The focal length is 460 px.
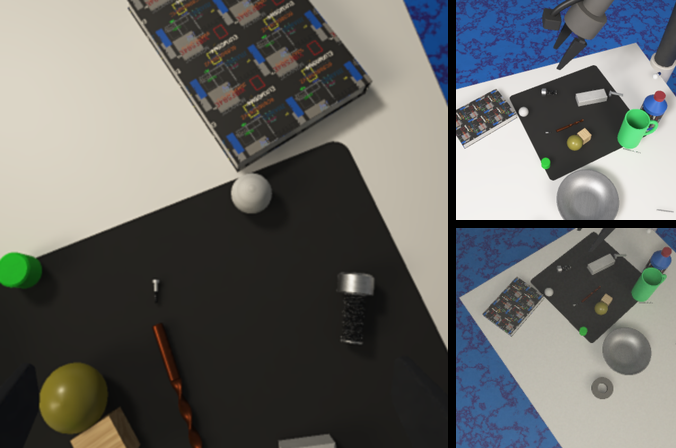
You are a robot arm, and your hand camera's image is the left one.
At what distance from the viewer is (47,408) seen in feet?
0.98

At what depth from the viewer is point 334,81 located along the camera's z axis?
35.5 centimetres

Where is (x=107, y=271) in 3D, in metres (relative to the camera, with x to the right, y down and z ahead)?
(-0.090, 0.037, 0.356)

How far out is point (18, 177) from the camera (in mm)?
372

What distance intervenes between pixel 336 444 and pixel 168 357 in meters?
0.13

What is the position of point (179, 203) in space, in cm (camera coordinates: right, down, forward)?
(-3.5, -1.6, 36.4)

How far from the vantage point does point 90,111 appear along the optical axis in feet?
1.25

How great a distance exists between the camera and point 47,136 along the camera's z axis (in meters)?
0.38

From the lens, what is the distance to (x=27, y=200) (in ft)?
1.21

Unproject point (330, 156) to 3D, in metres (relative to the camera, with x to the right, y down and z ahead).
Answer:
(0.084, -0.054, 0.367)

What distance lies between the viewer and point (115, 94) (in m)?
0.38

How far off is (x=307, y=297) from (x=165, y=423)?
13.7 cm

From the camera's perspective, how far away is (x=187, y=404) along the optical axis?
0.33 metres

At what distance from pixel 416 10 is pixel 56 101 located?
107.6 centimetres

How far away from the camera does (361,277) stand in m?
0.33
